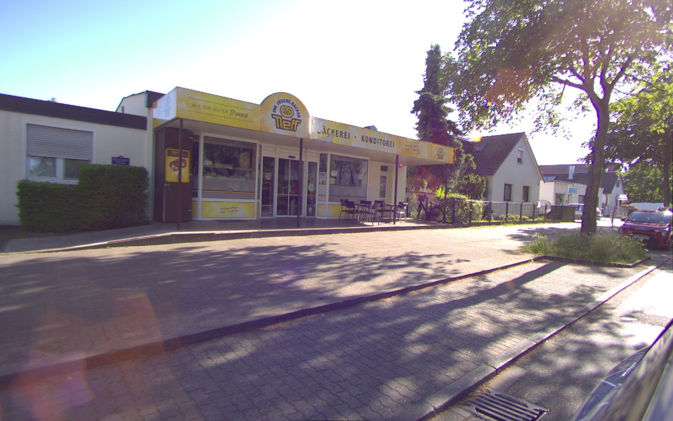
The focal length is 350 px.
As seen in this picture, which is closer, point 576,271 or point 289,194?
point 576,271

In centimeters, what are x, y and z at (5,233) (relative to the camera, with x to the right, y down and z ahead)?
(-682, 53, 727)

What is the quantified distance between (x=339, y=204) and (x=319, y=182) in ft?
3.92

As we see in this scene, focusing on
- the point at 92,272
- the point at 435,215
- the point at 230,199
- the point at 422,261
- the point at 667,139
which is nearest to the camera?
the point at 92,272

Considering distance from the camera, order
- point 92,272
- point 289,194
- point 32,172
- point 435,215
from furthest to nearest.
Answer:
point 435,215, point 289,194, point 32,172, point 92,272

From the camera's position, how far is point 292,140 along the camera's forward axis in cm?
1181

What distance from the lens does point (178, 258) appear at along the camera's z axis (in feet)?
20.5

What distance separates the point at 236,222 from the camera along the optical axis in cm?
990

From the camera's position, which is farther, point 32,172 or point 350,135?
point 350,135

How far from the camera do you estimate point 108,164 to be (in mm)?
8317

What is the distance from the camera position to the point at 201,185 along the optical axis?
34.3 feet

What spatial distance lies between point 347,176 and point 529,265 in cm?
785

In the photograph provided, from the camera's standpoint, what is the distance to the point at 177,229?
8.02m

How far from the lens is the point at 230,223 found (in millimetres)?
9634

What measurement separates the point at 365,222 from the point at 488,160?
1610cm

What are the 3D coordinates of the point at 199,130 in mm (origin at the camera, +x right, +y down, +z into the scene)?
(-3942, -2175, 10389)

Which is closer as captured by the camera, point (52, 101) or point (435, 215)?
point (52, 101)

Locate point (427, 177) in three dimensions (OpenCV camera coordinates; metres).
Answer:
(5.81, -1.70, 21.12)

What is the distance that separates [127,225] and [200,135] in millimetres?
3122

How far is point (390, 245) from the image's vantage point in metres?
9.13

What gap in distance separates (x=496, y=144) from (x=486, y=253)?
20.3 meters

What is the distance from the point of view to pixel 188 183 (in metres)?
9.99

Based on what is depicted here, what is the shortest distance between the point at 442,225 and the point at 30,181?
44.6 ft
